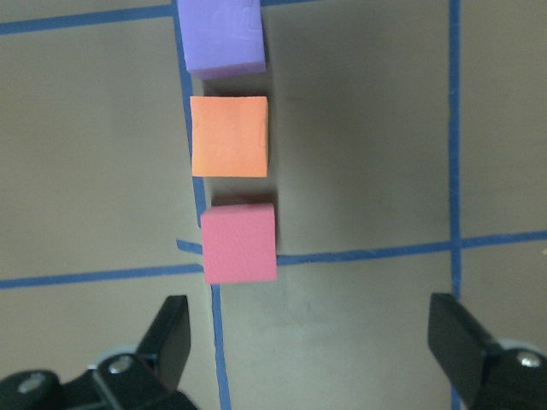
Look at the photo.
1. How far ahead of the fingertips is the purple block seen at column 223, row 36, measured along the gripper's pointing direction, in centimeters?
Around 16.3 centimeters
2. In the approach direction, what's the distance between the fingertips and the orange block seen at column 228, row 124, in centimeters?
Around 16.4 centimeters
3. Left of the end effector or right of it, where's the purple block seen at column 223, row 36?
Left
4. Say whether the arm needs to shift left or right to align with the orange block seen at column 228, row 124.
Left
